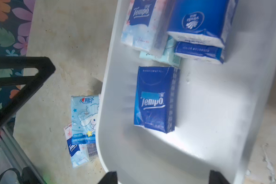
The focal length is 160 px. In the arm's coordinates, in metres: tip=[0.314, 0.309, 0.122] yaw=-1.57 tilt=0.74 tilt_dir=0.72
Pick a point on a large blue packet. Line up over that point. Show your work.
Large blue packet: at (205, 0)
Going straight down, the gripper lands at: (204, 143)
Offset right in the image ≈ 0.020 m
Offset up in the image ≈ 0.124 m
Image right, in the arm's axes = (cos(yaw), sin(yaw)) = (cos(-1.57), sin(-1.57)) = (0.001, -1.000)
Image up, in the arm's axes = (-sin(yaw), cos(yaw)) = (1.000, 0.001)
Move = offset right * image right + offset up * image up = 0.020 * (0.001, -1.000) + 0.124 * (1.000, 0.001) = (0.124, -0.020) m
New position = tip + move = (0.314, 0.309) + (0.124, -0.020) = (0.438, 0.289) m
Distance to move = sqrt(0.124^2 + (-0.020)^2) = 0.126 m
Lined up before moving (within 0.02 m)? 0.126 >= 0.02, so no
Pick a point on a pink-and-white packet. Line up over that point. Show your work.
Pink-and-white packet: at (146, 11)
Going straight down, the gripper lands at: (204, 143)
Offset right in the image ≈ -0.038 m
Offset up in the image ≈ 0.130 m
Image right, in the arm's axes = (cos(yaw), sin(yaw)) = (cos(-1.57), sin(-1.57)) = (0.001, -1.000)
Image up, in the arm's axes = (-sin(yaw), cos(yaw)) = (1.000, 0.001)
Move = offset right * image right + offset up * image up = -0.038 * (0.001, -1.000) + 0.130 * (1.000, 0.001) = (0.130, 0.038) m
New position = tip + move = (0.314, 0.309) + (0.130, 0.038) = (0.444, 0.347) m
Distance to move = sqrt(0.130^2 + 0.038^2) = 0.135 m
Lined up before moving (within 0.02 m)? 0.135 >= 0.02, so no
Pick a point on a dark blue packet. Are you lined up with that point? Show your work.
Dark blue packet: at (156, 99)
Going straight down, the gripper lands at: (204, 143)
Offset right in the image ≈ -0.046 m
Offset up in the image ≈ 0.048 m
Image right, in the arm's axes = (cos(yaw), sin(yaw)) = (cos(-1.57), sin(-1.57)) = (0.001, -1.000)
Image up, in the arm's axes = (-sin(yaw), cos(yaw)) = (1.000, 0.001)
Move = offset right * image right + offset up * image up = -0.046 * (0.001, -1.000) + 0.048 * (1.000, 0.001) = (0.048, 0.046) m
New position = tip + move = (0.314, 0.309) + (0.048, 0.046) = (0.362, 0.355) m
Distance to move = sqrt(0.048^2 + 0.046^2) = 0.066 m
Lined up (within 0.02 m)? 0.066 >= 0.02, so no
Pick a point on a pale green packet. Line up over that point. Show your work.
Pale green packet: at (169, 56)
Going straight down, the gripper lands at: (204, 143)
Offset right in the image ≈ -0.029 m
Offset up in the image ≈ 0.094 m
Image right, in the arm's axes = (cos(yaw), sin(yaw)) = (cos(-1.57), sin(-1.57)) = (0.001, -1.000)
Image up, in the arm's axes = (-sin(yaw), cos(yaw)) = (1.000, 0.001)
Move = offset right * image right + offset up * image up = -0.029 * (0.001, -1.000) + 0.094 * (1.000, 0.001) = (0.094, 0.029) m
New position = tip + move = (0.314, 0.309) + (0.094, 0.029) = (0.408, 0.338) m
Distance to move = sqrt(0.094^2 + 0.029^2) = 0.098 m
Lined up before moving (within 0.02 m)? 0.098 >= 0.02, so no
